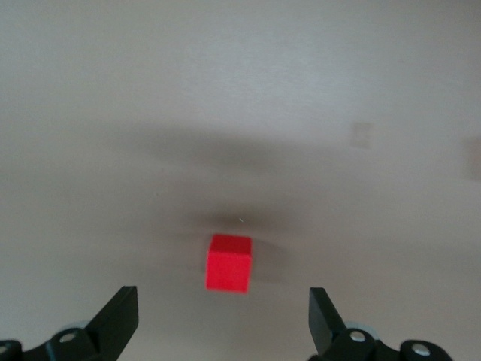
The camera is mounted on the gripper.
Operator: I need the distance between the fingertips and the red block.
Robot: Something like 0.160m.
